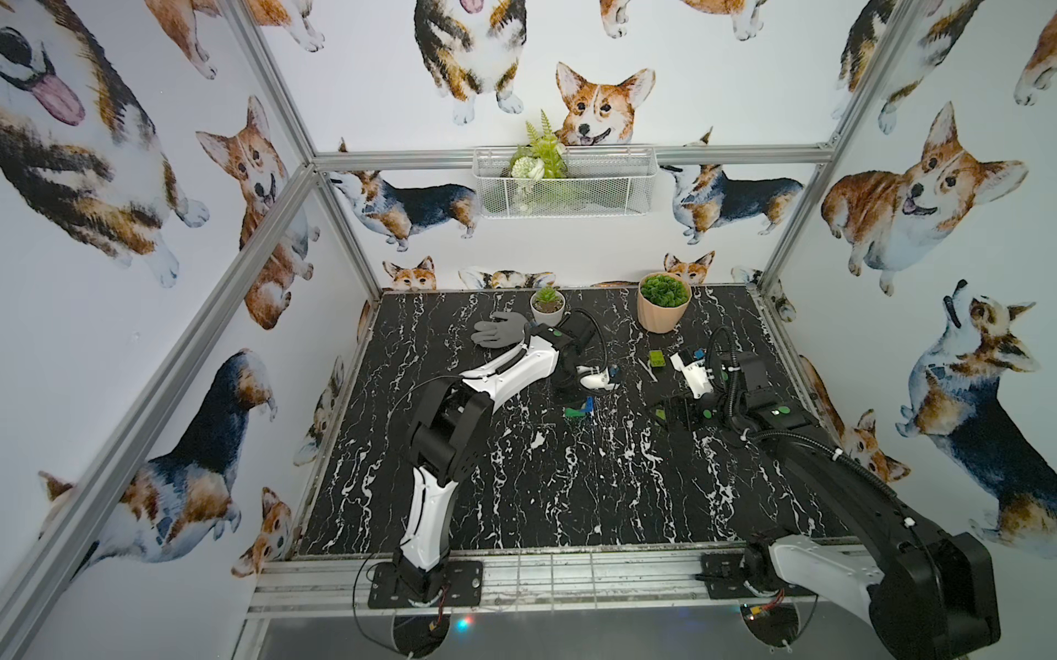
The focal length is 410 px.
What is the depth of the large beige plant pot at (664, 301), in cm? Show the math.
Endpoints: (637, 301), (690, 301)
Physical size ~ 13.6 cm
Size in pixels = 690 - 637 = 53 px
Distance from the camera = focal length * physical size / size in pixels = 410 * 13.6 / 53 = 105.2 cm
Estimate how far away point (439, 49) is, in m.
0.799
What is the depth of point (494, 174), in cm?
95.3
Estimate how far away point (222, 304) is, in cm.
64.8
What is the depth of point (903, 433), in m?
0.805
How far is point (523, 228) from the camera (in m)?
1.139
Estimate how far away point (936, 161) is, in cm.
73.2
